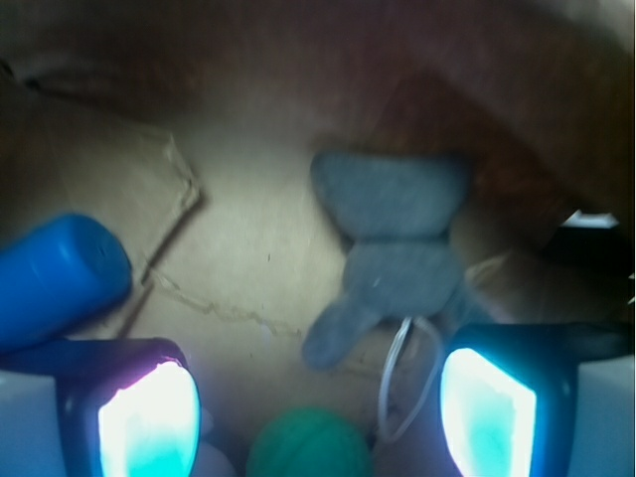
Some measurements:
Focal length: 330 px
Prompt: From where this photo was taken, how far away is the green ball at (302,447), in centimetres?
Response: It's 10cm away.

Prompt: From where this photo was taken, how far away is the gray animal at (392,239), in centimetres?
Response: It's 10cm away.

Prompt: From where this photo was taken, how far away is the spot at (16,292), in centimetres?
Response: It's 10cm away.

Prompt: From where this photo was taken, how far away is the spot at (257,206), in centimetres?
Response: It's 15cm away.

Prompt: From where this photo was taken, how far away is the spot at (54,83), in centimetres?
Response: It's 14cm away.

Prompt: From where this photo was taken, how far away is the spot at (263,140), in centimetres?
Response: It's 15cm away.

